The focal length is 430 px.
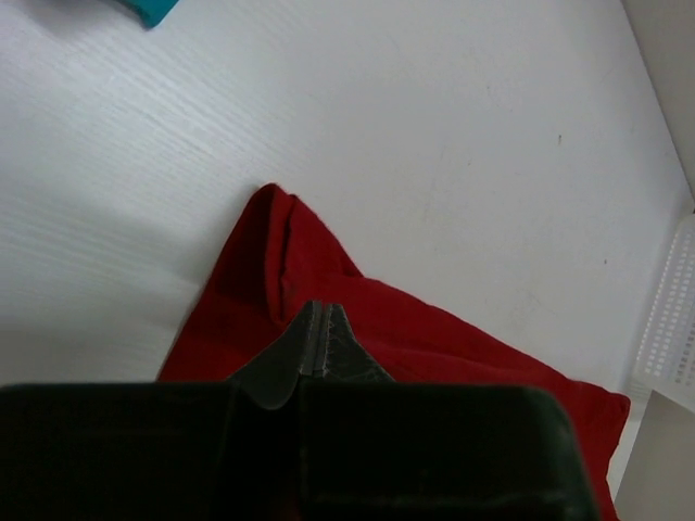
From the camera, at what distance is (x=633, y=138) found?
1.662 ft

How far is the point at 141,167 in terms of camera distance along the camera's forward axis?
19.1 cm

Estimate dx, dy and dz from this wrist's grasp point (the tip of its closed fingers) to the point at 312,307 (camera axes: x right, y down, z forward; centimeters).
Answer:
(-0.3, -0.3, -1.2)

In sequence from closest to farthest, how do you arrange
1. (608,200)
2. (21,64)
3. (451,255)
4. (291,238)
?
(21,64), (291,238), (451,255), (608,200)

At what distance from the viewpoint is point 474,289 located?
1.193 ft

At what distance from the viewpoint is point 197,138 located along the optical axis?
203 mm

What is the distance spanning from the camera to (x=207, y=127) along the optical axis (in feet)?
0.674

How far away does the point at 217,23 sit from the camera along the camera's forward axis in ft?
0.654

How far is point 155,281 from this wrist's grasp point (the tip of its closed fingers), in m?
0.099

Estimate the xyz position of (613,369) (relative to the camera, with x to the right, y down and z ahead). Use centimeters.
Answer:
(39.3, 15.1, 60.5)

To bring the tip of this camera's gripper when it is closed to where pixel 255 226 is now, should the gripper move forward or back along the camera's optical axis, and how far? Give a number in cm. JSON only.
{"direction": "forward", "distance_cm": 7.9}

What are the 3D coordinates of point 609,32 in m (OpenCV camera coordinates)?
(0.273, -0.235, 0.426)

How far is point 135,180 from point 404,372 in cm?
21.5

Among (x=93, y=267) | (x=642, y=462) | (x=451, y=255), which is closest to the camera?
(x=93, y=267)

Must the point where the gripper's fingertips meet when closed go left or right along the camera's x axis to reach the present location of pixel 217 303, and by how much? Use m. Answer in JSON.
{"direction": "left", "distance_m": 0.058}

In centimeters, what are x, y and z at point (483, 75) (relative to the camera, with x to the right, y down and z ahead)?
(11.0, -14.4, 32.2)

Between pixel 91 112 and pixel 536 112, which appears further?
pixel 536 112

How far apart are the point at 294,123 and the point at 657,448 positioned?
0.869 meters

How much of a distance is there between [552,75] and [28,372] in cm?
43.6

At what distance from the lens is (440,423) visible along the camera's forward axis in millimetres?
32

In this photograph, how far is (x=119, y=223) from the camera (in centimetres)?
19.0

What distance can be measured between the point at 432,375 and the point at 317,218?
0.155 metres

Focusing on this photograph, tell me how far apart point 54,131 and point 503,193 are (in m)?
0.322

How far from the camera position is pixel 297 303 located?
246 mm

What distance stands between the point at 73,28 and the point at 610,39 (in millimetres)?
484

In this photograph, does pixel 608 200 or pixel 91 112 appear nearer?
pixel 91 112

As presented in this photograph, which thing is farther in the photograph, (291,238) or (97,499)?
(291,238)
